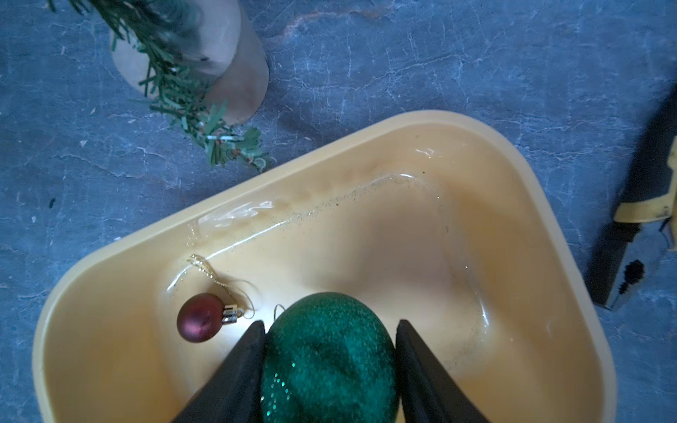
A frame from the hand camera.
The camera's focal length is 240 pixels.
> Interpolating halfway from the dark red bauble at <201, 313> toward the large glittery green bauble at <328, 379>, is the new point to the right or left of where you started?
right
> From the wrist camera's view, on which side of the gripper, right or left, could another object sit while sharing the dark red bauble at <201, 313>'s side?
left
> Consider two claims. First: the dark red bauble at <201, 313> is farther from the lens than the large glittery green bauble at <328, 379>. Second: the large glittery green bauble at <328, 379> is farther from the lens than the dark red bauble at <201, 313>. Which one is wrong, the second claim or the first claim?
the second claim
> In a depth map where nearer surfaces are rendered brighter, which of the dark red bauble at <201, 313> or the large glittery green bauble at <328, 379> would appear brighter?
the large glittery green bauble
